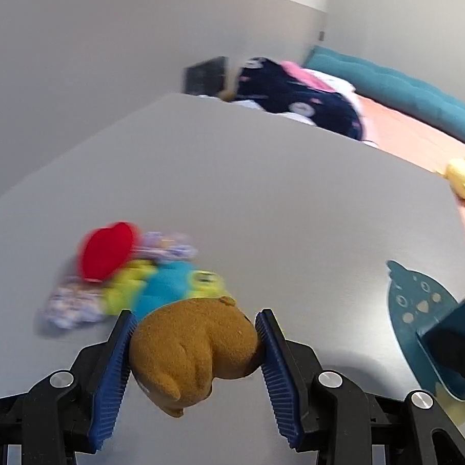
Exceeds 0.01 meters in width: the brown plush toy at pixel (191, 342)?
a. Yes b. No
a
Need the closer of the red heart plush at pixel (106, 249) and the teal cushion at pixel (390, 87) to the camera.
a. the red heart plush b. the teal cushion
a
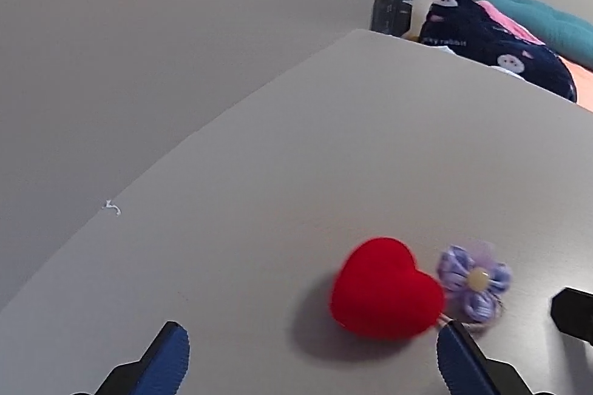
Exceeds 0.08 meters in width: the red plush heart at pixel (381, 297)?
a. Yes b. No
b
